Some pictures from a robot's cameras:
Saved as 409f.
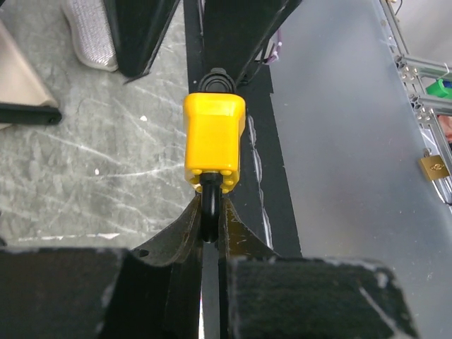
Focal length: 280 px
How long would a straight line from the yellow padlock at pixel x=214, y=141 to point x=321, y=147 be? 43.6 cm
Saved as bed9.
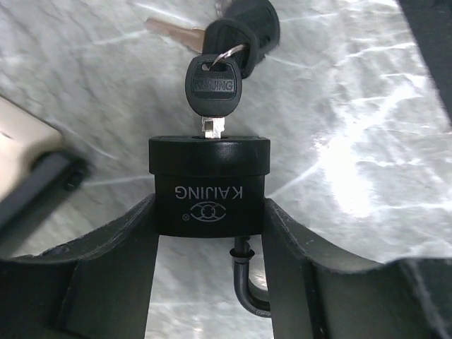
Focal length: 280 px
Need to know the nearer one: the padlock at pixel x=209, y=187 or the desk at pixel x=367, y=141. the padlock
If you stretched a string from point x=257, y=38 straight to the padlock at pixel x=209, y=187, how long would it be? 7.3 cm
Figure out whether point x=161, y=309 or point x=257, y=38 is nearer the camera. point x=257, y=38
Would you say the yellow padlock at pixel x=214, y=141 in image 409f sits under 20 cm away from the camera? yes
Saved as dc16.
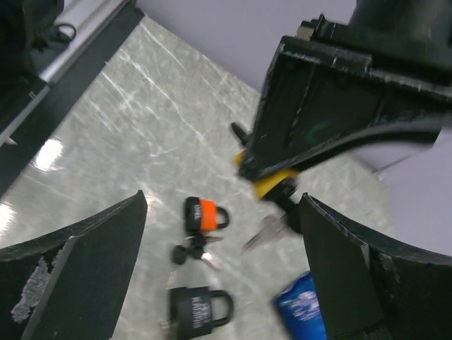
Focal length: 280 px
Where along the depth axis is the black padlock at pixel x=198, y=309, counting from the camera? 32.1 cm
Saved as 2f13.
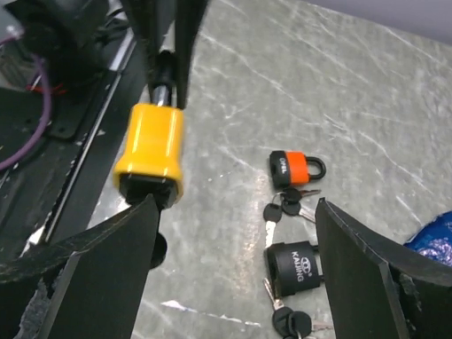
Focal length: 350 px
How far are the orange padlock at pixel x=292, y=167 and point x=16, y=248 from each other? 31.7 cm
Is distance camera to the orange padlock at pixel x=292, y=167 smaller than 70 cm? yes
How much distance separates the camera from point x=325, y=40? 54.9 cm
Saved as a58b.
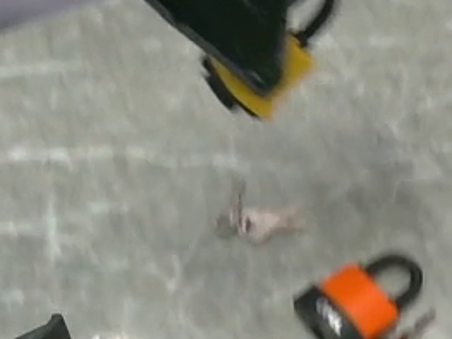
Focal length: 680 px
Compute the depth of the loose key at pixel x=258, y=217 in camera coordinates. 42.7 cm
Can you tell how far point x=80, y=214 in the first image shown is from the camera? 34.7 cm
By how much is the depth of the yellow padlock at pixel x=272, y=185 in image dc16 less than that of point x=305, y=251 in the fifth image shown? 23.4 cm
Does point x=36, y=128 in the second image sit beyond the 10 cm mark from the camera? yes
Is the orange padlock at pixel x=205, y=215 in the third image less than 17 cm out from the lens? no
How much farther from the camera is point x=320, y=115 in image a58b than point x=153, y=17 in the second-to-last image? 30.3 cm
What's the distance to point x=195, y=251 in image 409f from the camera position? 7.8 cm
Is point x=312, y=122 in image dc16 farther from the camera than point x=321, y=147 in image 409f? no
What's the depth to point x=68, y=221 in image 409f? 33.9 cm
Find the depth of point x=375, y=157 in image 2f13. 47.4 cm
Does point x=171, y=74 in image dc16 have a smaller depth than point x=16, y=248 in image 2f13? no
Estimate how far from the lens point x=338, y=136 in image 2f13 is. 48.1 cm
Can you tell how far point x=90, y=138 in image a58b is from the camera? 48.8 cm
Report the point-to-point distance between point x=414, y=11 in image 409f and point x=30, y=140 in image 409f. 130.1 cm
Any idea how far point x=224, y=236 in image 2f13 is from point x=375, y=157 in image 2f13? 23.9 cm
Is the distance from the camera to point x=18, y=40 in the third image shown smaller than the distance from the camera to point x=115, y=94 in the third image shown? yes
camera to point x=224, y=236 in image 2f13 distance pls 40.8 cm
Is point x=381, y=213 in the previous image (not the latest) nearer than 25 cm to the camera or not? no
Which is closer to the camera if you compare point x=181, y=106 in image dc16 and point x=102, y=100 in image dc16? point x=102, y=100 in image dc16
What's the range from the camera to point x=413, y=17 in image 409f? 104.8 cm
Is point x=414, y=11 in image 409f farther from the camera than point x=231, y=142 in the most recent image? yes
